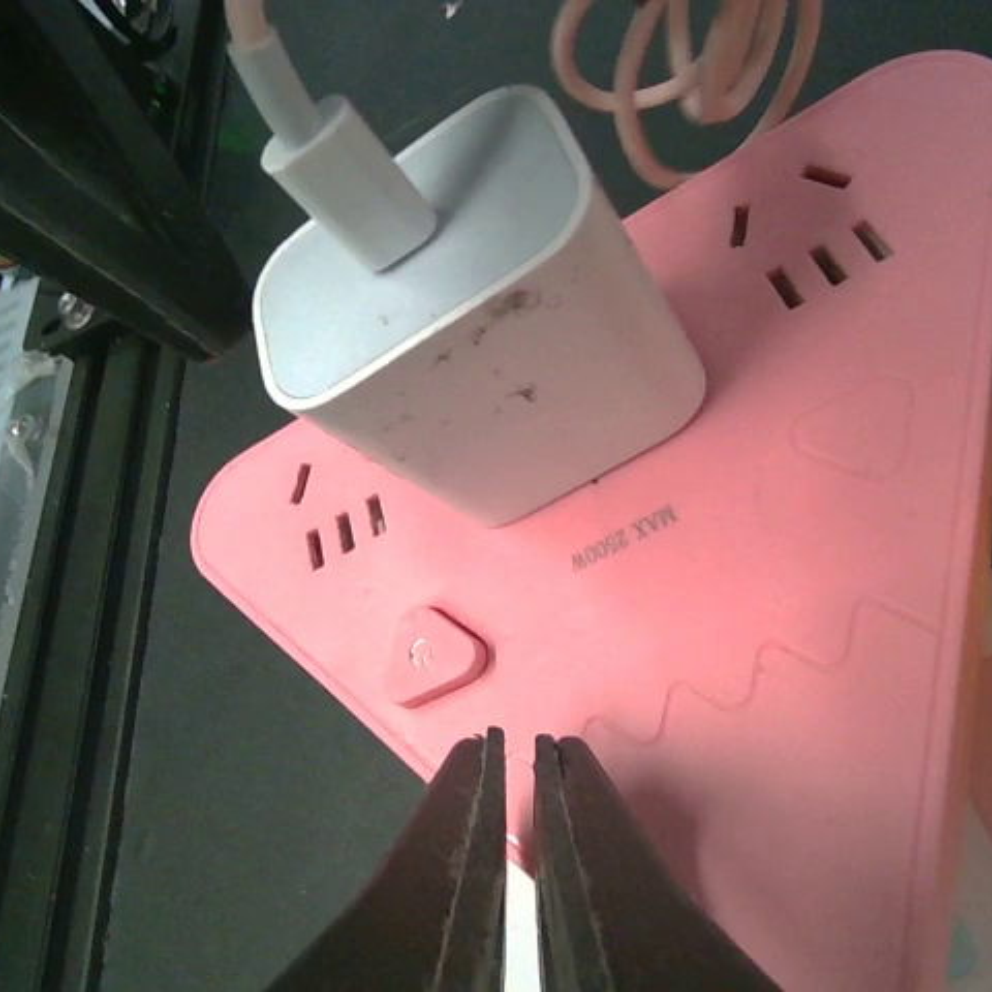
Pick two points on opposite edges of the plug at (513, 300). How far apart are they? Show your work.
True size ~ 3.9 cm
Opposite edges: (307, 418), (627, 236)
Size in pixels = sqrt((627 - 307)**2 + (418 - 236)**2) = 368 px
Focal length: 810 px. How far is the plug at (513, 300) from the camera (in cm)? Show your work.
Depth = focal length * true size / size in pixels = 810 * 3.9 / 368 = 8.6 cm
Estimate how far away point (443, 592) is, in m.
0.12
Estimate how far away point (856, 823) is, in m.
0.09
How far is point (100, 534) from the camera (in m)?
0.26
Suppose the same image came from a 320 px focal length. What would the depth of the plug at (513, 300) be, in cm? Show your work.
Depth = focal length * true size / size in pixels = 320 * 3.9 / 368 = 3.4 cm
